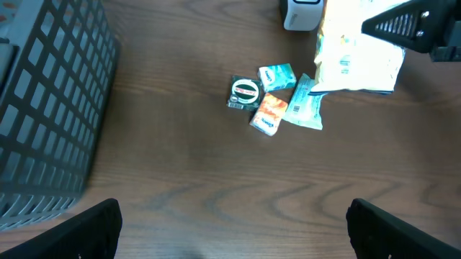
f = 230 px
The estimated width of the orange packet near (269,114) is 50 mm.
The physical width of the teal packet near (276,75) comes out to 73 mm.
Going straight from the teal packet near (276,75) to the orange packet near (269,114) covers 94 mm.
